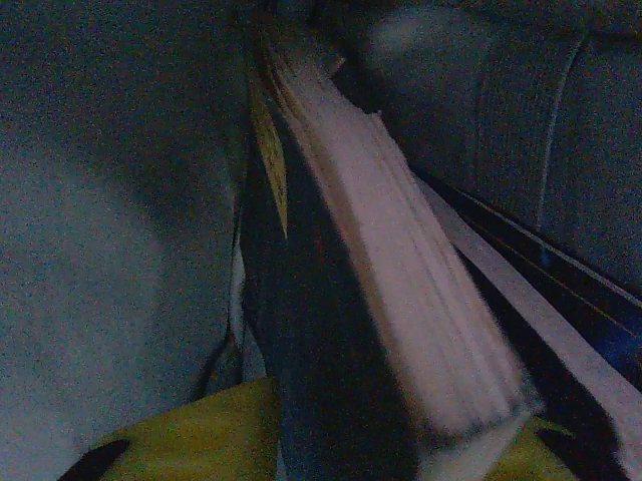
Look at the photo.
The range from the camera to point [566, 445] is 59 mm.
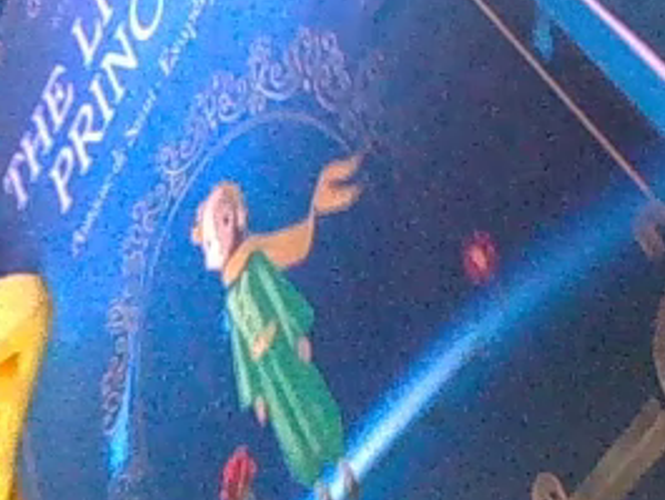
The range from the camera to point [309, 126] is 144 mm.
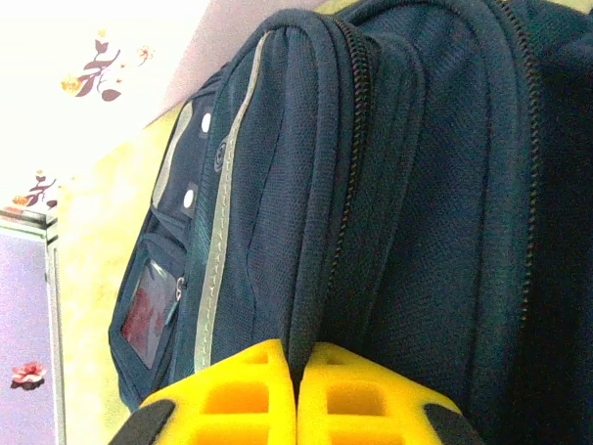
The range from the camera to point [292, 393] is 66 mm.
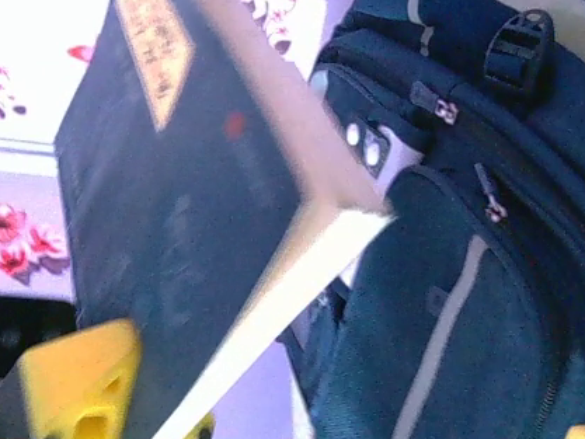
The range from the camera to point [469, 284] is 232 mm.
